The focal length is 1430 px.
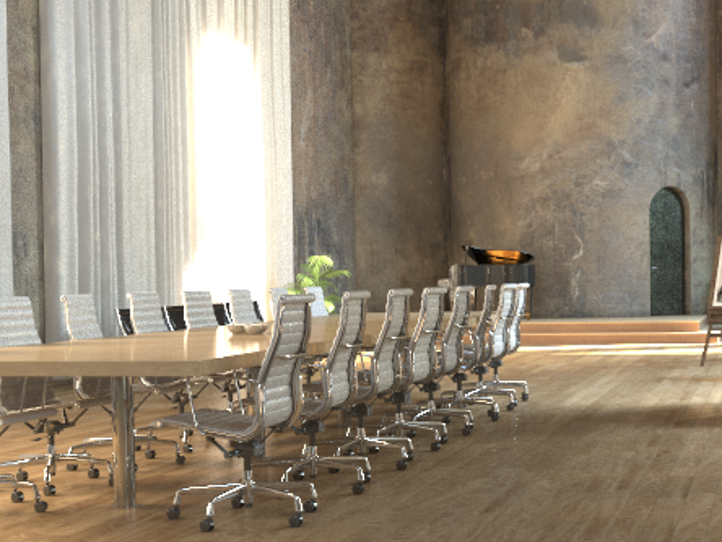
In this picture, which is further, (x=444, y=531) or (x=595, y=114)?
(x=595, y=114)

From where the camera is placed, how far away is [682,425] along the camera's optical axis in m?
10.1

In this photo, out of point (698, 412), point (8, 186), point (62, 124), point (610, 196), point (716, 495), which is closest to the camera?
point (716, 495)

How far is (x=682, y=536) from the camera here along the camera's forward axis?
230 inches

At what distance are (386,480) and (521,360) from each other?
10881mm

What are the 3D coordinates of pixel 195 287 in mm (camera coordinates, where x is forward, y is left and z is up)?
(18532, 2133, -217)

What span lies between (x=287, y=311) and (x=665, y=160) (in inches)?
778

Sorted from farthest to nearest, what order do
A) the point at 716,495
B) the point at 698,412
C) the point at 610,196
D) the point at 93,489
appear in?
the point at 610,196 → the point at 698,412 → the point at 93,489 → the point at 716,495

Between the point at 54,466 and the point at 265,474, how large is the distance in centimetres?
116

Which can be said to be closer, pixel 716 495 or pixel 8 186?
pixel 716 495

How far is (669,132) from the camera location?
82.6 feet

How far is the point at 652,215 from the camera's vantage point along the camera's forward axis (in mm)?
25271

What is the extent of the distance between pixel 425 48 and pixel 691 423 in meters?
17.7

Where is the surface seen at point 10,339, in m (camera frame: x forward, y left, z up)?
(7.69, 1.88, -0.37)

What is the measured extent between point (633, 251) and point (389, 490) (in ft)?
60.2

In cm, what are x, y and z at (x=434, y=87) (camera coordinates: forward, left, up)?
(2721, -141, 347)

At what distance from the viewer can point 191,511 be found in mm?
6716

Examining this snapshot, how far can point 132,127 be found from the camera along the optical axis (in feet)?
55.3

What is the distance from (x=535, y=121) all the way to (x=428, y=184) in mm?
2742

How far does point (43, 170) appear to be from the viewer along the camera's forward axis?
1510cm

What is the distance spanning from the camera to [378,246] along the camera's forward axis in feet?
86.7

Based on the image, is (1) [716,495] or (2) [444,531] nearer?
(2) [444,531]

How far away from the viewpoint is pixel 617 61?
24940 mm
